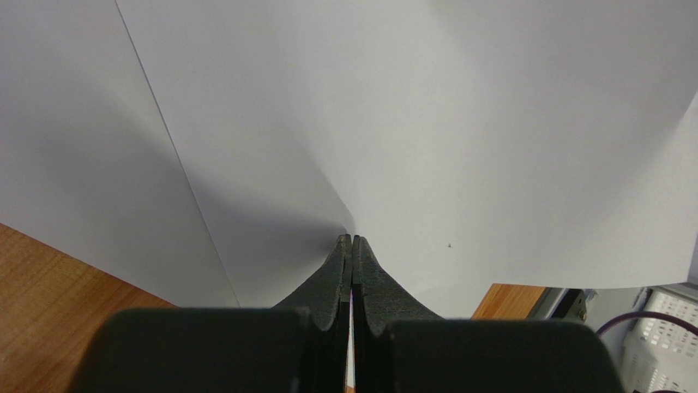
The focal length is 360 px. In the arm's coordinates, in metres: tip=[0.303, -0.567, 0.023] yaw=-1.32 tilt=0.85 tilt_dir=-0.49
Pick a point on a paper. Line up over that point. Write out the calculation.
Paper: pixel (98, 198)
Where the gripper would land: (346, 241)
Error right in the picture: about -0.083 m
Error up in the picture: about 0.034 m
Picture right, in the arm's axes = (cos(yaw), sin(yaw)) = (cos(-1.32), sin(-1.32)) = (0.248, -0.969)
Picture up, in the arm's axes = (-sin(yaw), cos(yaw)) = (0.969, 0.248)
Move = error right * picture right + error up * picture up = -0.083 * (0.248, -0.969) + 0.034 * (0.969, 0.248) = (0.012, 0.089) m
Goal = tip + move = (0.303, -0.567) + (0.012, 0.089) = (0.315, -0.478) m
Distance to move = sqrt(0.012^2 + 0.089^2) = 0.090 m
Lined up already (within 0.02 m)? 0.090 >= 0.02, so no
